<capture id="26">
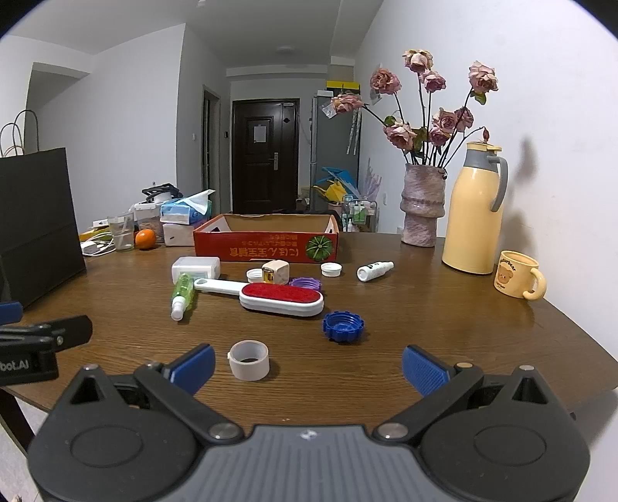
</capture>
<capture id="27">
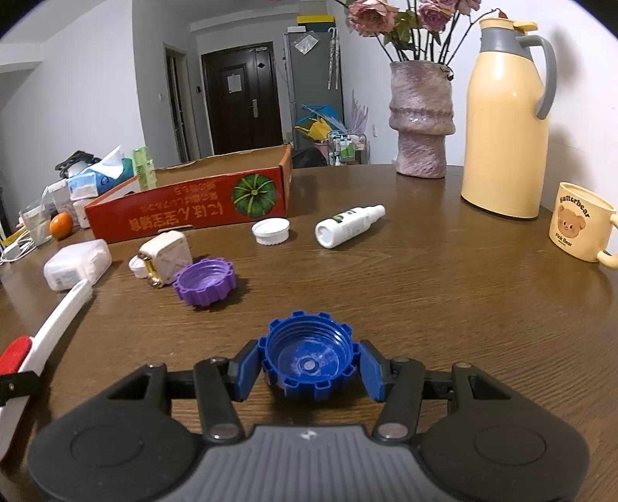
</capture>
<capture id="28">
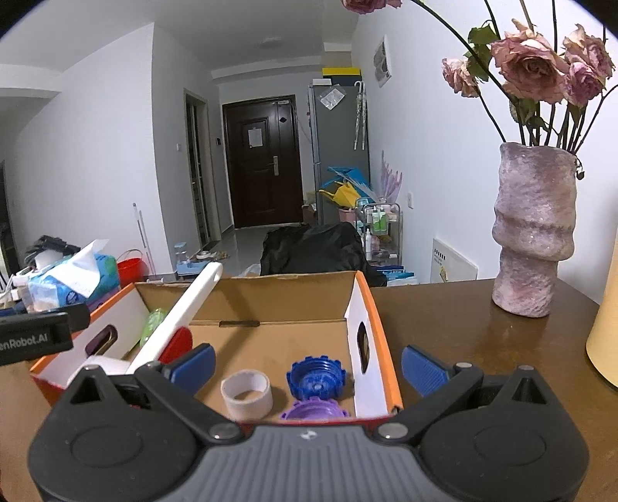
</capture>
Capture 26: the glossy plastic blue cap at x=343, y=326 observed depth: 38.0 cm
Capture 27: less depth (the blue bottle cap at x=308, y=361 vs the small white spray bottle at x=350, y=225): the blue bottle cap
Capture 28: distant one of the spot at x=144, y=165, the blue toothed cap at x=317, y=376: the spot at x=144, y=165
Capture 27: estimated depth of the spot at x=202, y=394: 7.1 cm
